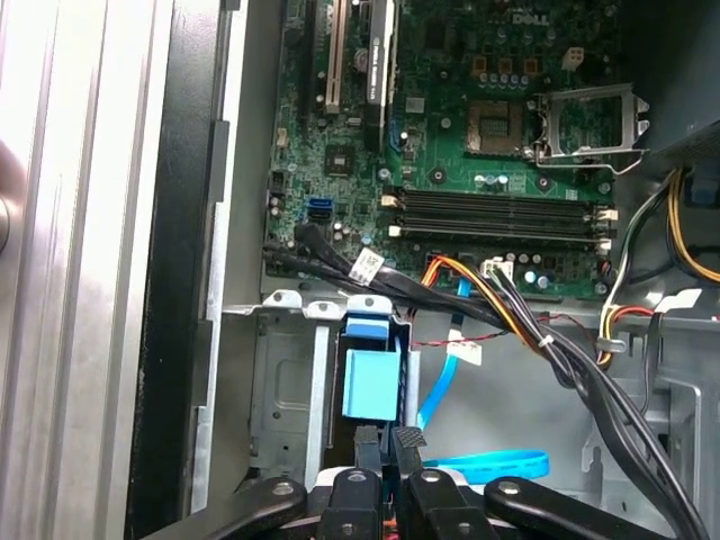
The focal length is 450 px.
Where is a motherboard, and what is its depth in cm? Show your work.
Location: (466, 129)
Opposite edges: (277, 121), (633, 154)
Span in pixels = √((633 - 277)² + (154 - 121)²) = 358 px
Real span ≈ 24.4 cm
Distance = focal length · real span / span in pixels = 450 · 24.4 / 358 = 30.7 cm
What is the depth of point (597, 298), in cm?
31.1
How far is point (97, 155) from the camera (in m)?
0.347
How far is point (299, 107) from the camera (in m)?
0.322
